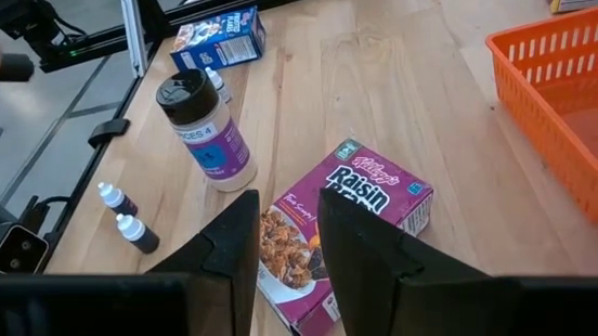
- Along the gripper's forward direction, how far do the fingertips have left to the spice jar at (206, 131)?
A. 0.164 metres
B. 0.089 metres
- A. 0.164 metres
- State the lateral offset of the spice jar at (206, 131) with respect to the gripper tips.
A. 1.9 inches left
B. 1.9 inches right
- A. 1.9 inches left
